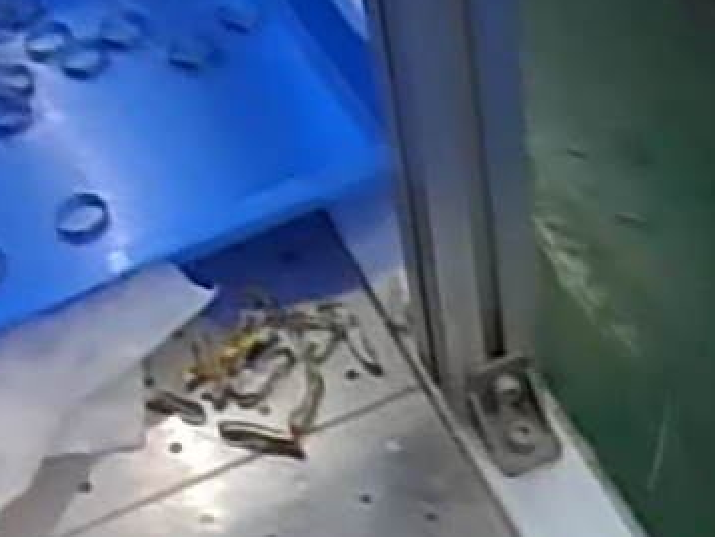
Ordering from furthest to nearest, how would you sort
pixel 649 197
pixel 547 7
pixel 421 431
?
1. pixel 547 7
2. pixel 649 197
3. pixel 421 431

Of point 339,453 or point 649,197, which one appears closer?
point 339,453

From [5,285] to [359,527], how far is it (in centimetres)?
21.9

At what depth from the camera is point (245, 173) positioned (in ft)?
2.482

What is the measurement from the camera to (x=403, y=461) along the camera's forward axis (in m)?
0.629

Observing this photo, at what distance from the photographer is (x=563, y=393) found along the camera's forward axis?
652 millimetres

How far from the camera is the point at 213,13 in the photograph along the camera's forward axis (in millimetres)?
836

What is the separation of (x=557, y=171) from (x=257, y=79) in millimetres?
171

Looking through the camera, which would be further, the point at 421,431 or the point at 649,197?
the point at 649,197

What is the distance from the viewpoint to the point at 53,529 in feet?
2.101

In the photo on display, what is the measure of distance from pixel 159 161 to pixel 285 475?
0.208 metres

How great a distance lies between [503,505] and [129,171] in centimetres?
27.1

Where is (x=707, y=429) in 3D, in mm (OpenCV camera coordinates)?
(138, 63, 625)

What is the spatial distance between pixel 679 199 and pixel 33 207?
305 mm

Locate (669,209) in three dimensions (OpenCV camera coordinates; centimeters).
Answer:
(14.0, -2.6, 70.7)

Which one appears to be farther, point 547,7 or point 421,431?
point 547,7

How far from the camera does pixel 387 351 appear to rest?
671mm

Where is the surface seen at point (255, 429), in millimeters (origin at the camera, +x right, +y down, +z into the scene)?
(-41, 65, 653)

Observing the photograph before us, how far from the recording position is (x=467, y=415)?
0.634 meters

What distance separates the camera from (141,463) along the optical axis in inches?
25.49

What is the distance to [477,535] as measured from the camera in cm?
60.5

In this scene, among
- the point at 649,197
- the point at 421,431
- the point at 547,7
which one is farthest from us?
the point at 547,7

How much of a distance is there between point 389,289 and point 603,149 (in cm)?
12.0
